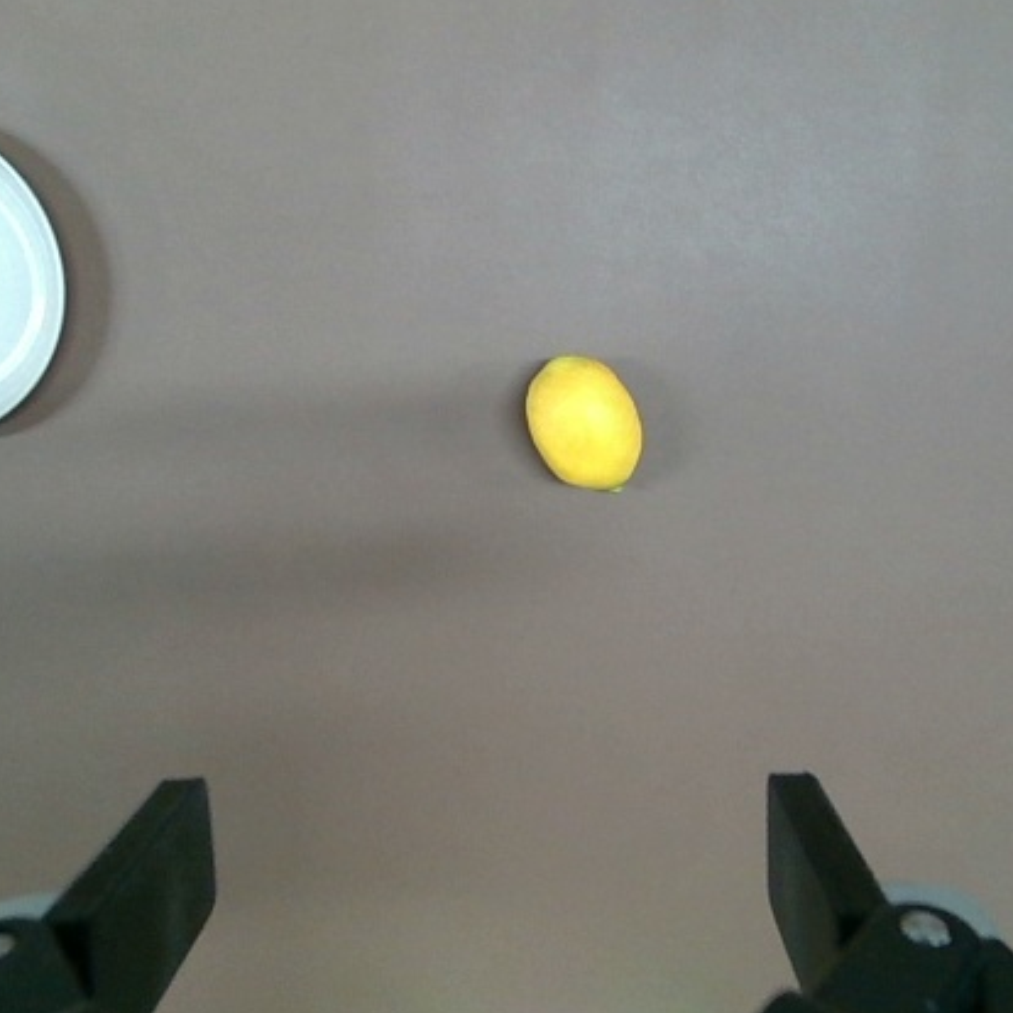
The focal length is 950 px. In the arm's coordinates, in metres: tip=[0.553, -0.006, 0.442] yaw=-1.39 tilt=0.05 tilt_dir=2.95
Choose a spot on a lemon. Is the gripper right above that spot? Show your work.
Lemon: at (583, 422)
Where the gripper would land: (540, 434)
Gap right in the image ≈ 0.025 m
Gap up in the image ≈ 0.010 m
Image right, in the arm's axes = (cos(yaw), sin(yaw)) = (cos(-1.39), sin(-1.39)) = (0.180, -0.984)
Image up, in the arm's axes = (-sin(yaw), cos(yaw)) = (0.984, 0.180)
Move = gap right × image right + gap up × image up = 0.025 × (0.180, -0.984) + 0.010 × (0.984, 0.180) = (0.014, -0.023) m
Target = tip + move = (0.553, -0.006) + (0.014, -0.023) = (0.567, -0.029) m
Distance to move = √(0.014² + (-0.023)²) = 0.027 m
Lined up (within 0.02 m)? 0.027 ≥ 0.02, so no
